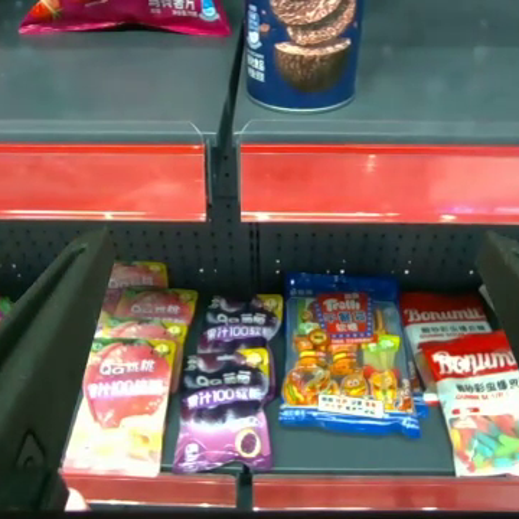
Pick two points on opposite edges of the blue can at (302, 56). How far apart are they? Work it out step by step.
Physical size ≈ 6.1 cm
Opposite edges: (245, 56), (356, 56)
Size in pixels = 356 − 245 = 111 px
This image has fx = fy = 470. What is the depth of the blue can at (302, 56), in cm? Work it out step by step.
Depth = focal length × physical size ÷ size in pixels = 470 × 6.1 ÷ 111 = 25.8 cm
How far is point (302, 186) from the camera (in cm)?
24.3
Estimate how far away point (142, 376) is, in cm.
57.8
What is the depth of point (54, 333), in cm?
9.0
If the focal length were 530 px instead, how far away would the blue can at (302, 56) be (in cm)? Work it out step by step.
Depth = focal length × physical size ÷ size in pixels = 530 × 6.1 ÷ 111 = 29.1 cm
